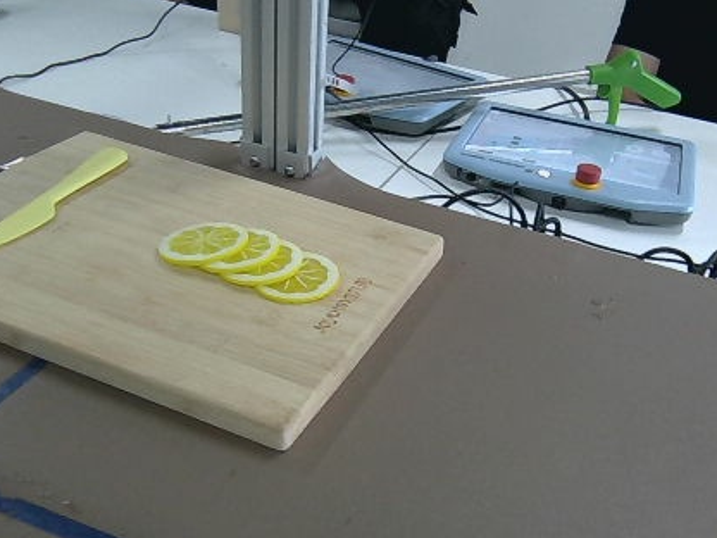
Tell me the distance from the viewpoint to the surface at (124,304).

49.9 centimeters

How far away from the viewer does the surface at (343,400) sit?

46.1 centimeters

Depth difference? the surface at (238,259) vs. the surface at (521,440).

9.0 centimeters

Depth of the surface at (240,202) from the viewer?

61.7 centimeters

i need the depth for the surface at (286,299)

50.8 centimeters

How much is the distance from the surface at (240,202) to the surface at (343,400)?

21.6 centimeters

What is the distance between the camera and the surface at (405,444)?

43.3 centimeters

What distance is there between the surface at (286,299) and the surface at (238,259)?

4.7 centimeters

